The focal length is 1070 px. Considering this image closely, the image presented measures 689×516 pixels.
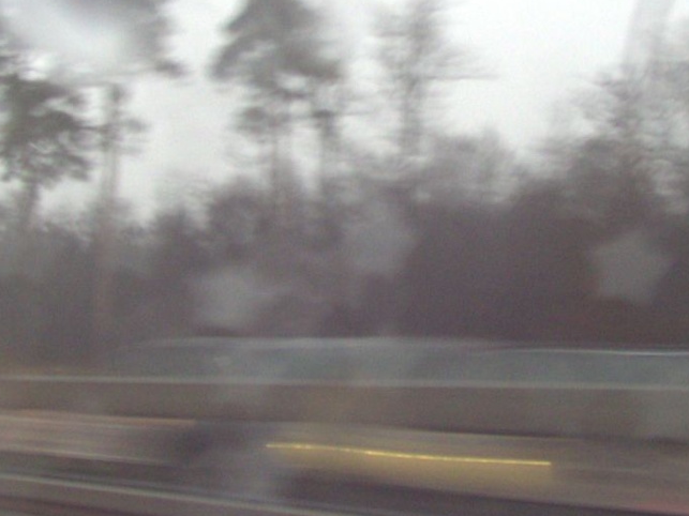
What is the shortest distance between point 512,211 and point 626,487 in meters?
29.3

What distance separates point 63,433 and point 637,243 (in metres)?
28.4

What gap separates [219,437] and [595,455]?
175 centimetres

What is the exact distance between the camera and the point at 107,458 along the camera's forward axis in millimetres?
14311

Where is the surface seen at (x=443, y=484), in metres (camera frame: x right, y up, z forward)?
(0.71, -1.61, 7.73)

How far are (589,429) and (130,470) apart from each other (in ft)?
32.5

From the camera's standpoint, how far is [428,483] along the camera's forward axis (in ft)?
25.7

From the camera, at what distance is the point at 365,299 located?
4.31 m

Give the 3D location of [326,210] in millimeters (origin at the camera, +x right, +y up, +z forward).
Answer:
(-1013, 2455, 58479)

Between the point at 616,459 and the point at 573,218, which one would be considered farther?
the point at 573,218

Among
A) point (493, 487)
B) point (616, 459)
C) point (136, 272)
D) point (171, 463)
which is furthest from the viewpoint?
point (136, 272)

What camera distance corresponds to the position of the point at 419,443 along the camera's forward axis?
411 cm

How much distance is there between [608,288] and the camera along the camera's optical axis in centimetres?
2997

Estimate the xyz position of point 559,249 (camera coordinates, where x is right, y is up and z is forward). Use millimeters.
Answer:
(6418, 202, 32306)

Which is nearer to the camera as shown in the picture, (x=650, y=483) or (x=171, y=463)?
(x=650, y=483)

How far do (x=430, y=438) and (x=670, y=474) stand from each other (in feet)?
3.06

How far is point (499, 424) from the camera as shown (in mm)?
3928

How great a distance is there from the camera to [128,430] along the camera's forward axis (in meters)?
5.43

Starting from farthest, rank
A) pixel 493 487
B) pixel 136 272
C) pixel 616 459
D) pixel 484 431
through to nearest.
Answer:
pixel 136 272 → pixel 493 487 → pixel 484 431 → pixel 616 459

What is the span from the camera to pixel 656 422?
11.7ft

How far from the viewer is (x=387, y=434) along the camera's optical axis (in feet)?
13.8

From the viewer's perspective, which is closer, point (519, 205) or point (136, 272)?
point (519, 205)

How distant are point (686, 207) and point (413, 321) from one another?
2954 cm
